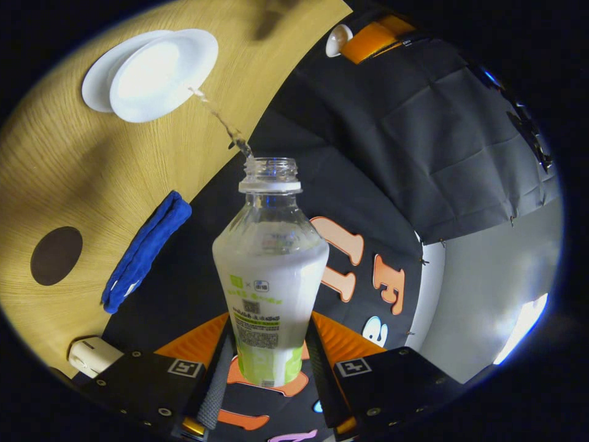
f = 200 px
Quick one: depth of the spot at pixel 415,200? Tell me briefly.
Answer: The depth of the spot at pixel 415,200 is 956 millimetres.
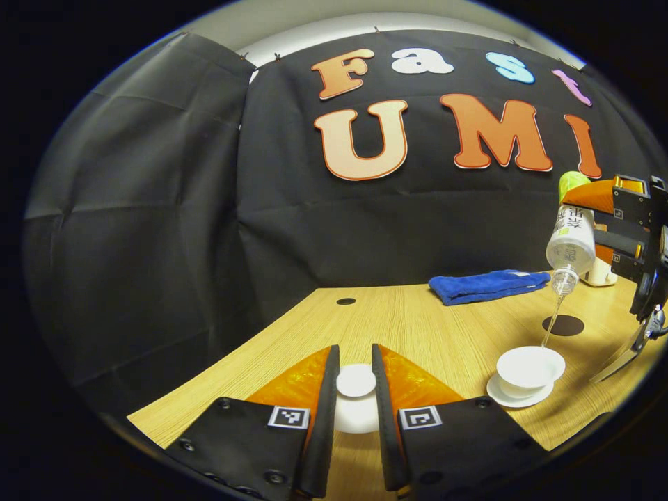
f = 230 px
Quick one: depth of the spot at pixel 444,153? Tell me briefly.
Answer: The depth of the spot at pixel 444,153 is 570 millimetres.
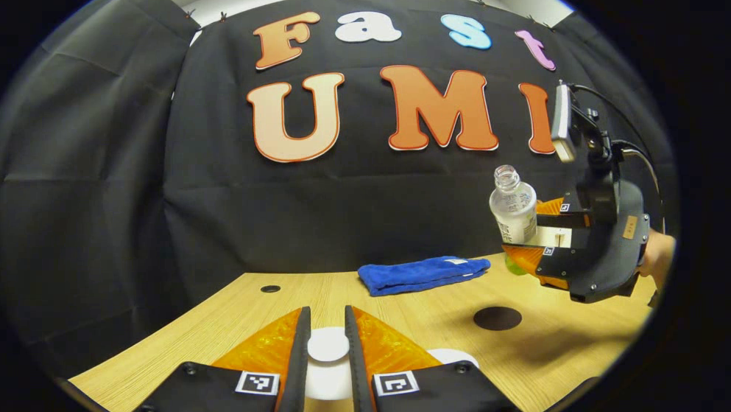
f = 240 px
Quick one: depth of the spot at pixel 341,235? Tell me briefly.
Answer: The depth of the spot at pixel 341,235 is 711 millimetres.
